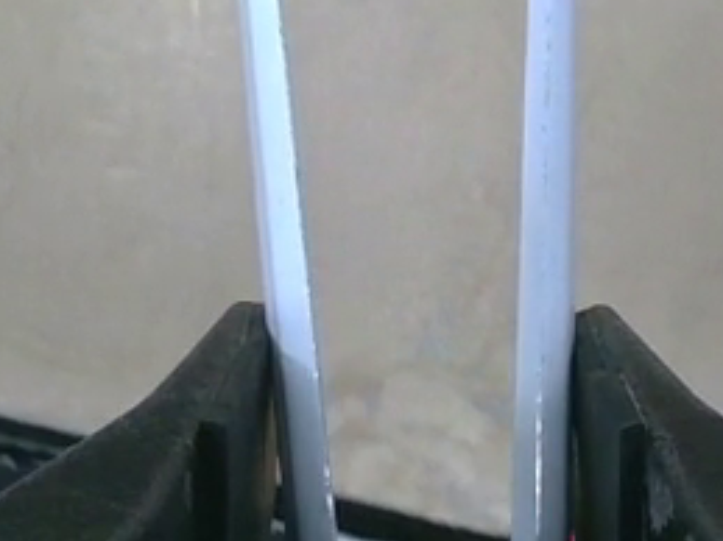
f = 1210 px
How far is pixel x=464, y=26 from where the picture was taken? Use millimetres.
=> I'd estimate 271 millimetres.
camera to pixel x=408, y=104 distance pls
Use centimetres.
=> The camera is 27.5 centimetres from pixel x=408, y=104.
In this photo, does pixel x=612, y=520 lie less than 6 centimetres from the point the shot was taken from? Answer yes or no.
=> no
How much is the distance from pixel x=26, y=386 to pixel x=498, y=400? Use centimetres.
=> ~11.2 centimetres
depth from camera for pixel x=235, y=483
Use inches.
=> The camera is 4.1 inches from pixel x=235, y=483.
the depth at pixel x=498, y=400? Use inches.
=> 10.9 inches, roughly.
